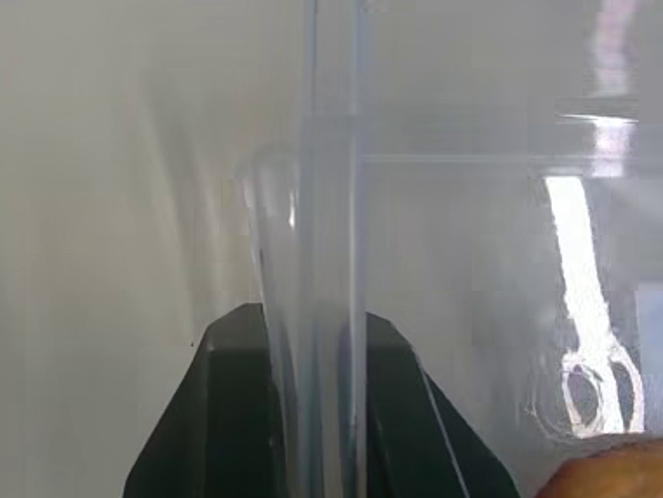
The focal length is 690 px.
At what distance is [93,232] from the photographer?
135 mm

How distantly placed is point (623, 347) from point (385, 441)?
0.073 meters

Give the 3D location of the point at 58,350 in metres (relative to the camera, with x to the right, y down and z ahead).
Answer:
(-0.052, 0.019, 0.125)

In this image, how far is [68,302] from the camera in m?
0.129

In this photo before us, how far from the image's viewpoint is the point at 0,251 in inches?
5.05

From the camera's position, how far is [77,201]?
0.136 meters

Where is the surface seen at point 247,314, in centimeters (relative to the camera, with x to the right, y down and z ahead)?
(-1.0, 0.8, 8.0)

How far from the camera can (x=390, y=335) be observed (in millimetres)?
81

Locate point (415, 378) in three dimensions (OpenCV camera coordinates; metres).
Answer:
(0.009, 0.014, 0.077)

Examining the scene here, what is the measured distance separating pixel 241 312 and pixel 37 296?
6.5cm

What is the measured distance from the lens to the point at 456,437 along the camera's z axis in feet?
0.234

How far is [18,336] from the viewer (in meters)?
0.124

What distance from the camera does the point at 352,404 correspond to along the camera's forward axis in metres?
0.074

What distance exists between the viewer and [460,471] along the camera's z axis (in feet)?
0.224
